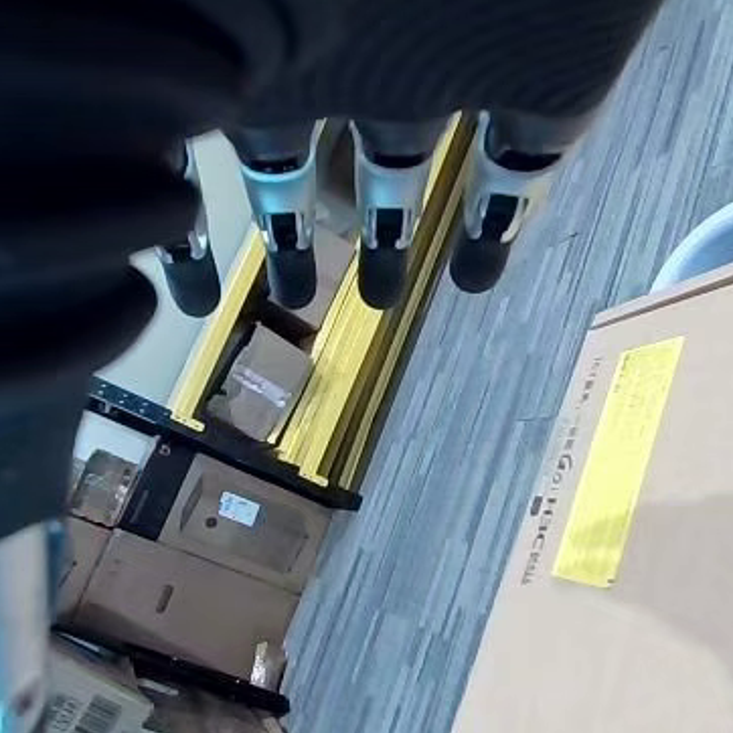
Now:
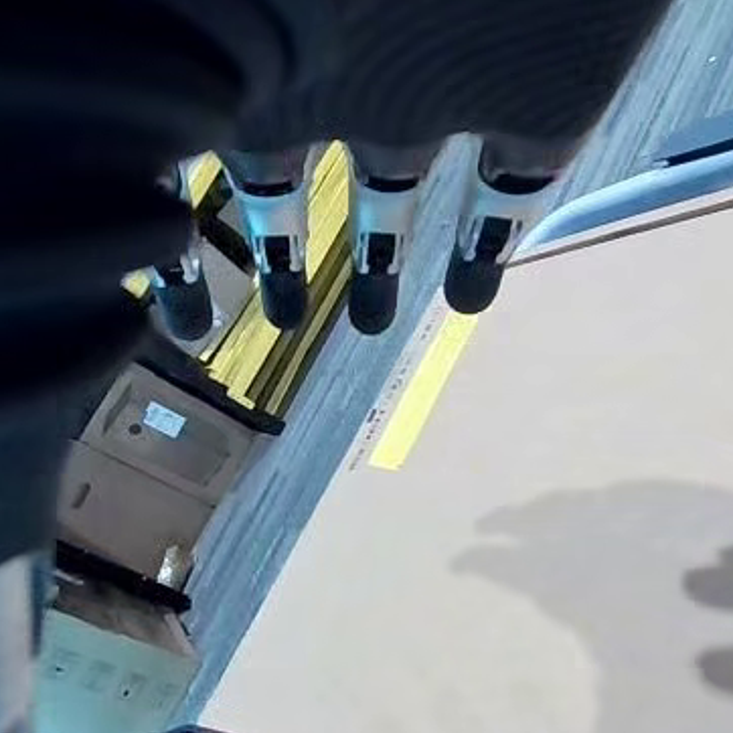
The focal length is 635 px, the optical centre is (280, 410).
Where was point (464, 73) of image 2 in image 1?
on the gripper
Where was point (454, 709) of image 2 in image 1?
out of view
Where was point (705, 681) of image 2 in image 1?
out of view
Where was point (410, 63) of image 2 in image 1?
on the gripper
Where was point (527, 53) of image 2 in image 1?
on the gripper
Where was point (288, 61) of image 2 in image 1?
on the gripper
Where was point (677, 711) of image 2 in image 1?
out of view
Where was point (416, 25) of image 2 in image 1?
on the gripper
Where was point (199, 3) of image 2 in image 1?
on the gripper
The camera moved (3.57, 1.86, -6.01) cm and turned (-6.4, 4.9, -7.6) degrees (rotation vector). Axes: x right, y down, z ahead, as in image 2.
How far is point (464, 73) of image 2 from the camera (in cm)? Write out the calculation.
In image 1: it moves with the camera, so can't triangulate
Depth ≈ 7.4 cm
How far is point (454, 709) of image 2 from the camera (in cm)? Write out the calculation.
In image 1: out of view, so can't triangulate
Depth ≈ 22.1 cm
